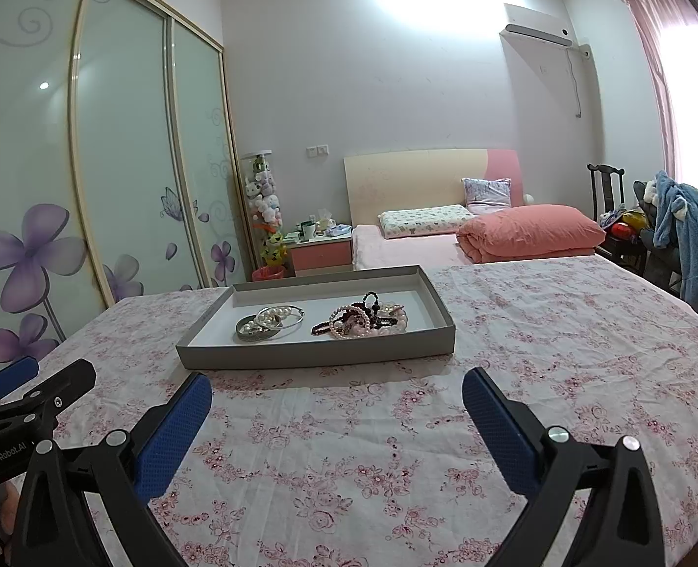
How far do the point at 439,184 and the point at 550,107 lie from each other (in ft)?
4.722

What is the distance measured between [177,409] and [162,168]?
5.542 ft

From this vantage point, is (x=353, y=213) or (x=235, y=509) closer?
(x=235, y=509)

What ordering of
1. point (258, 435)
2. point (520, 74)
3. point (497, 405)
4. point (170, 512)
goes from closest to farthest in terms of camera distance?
point (497, 405) → point (170, 512) → point (258, 435) → point (520, 74)

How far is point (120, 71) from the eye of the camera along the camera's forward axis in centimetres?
84.3

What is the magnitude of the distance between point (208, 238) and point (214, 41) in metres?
1.705

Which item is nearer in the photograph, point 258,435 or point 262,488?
point 262,488

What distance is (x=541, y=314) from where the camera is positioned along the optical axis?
1.146ft

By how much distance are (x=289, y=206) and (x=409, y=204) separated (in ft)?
3.162

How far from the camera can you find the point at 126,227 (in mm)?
1049

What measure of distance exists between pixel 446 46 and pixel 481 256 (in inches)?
75.69

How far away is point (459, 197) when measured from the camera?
7.373 feet

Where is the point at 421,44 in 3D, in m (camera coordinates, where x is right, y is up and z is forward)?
(0.622, 1.970, 1.865)

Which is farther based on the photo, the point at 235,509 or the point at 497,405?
the point at 235,509

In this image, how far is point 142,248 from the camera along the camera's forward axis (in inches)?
45.94

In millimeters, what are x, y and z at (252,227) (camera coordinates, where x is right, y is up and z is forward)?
(-823, 478, 2462)

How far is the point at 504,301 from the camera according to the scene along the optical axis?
0.398m

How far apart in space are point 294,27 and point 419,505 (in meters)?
2.876

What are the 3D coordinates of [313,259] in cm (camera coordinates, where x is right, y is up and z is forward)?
(-25.7, 17.1, 218.2)

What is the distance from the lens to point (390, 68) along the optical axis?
1.966 m

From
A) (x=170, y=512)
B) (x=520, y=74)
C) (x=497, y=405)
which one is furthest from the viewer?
(x=520, y=74)

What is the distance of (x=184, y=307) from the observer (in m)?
0.531

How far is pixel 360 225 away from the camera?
2.359 m
